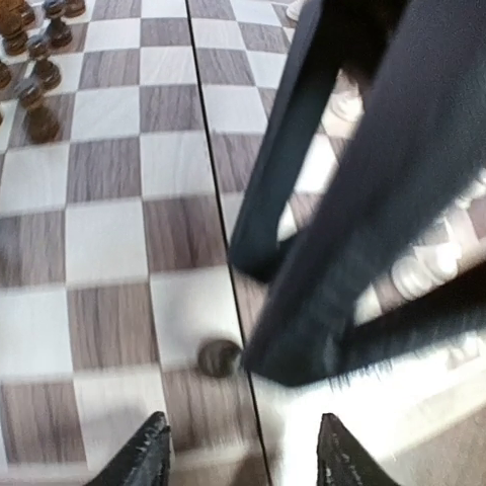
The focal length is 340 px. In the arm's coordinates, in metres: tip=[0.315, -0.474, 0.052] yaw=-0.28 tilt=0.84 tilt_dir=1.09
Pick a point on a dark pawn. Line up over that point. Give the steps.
Dark pawn: at (46, 71)
Spot straight below the gripper: (237, 425)
Error right in the image ≈ -0.093 m
Error up in the image ≈ 0.136 m
Image right, in the arm's axes = (cos(yaw), sin(yaw)) = (cos(-0.28), sin(-0.28)) = (0.961, -0.276)
Image up, in the arm's axes = (-sin(yaw), cos(yaw)) = (0.276, 0.961)
Move = error right * image right + error up * image up = -0.093 * (0.961, -0.276) + 0.136 * (0.276, 0.961) = (-0.052, 0.156) m
New position = tip + move = (0.315, -0.474) + (-0.052, 0.156) = (0.263, -0.318) m
Distance to move = sqrt((-0.052)^2 + 0.156^2) = 0.164 m
Lined up before the move (within 0.02 m)? 0.164 >= 0.02, so no
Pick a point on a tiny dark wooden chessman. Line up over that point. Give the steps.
Tiny dark wooden chessman: at (42, 122)
Spot straight below the gripper: (237, 425)
Error right in the image ≈ -0.083 m
Error up in the image ≈ 0.105 m
Image right, in the arm's axes = (cos(yaw), sin(yaw)) = (cos(-0.28), sin(-0.28)) = (0.961, -0.276)
Image up, in the arm's axes = (-sin(yaw), cos(yaw)) = (0.276, 0.961)
Move = error right * image right + error up * image up = -0.083 * (0.961, -0.276) + 0.105 * (0.276, 0.961) = (-0.051, 0.124) m
New position = tip + move = (0.315, -0.474) + (-0.051, 0.124) = (0.264, -0.350) m
Distance to move = sqrt((-0.051)^2 + 0.124^2) = 0.134 m
Lined up before the move (within 0.02 m)? 0.134 >= 0.02, so no
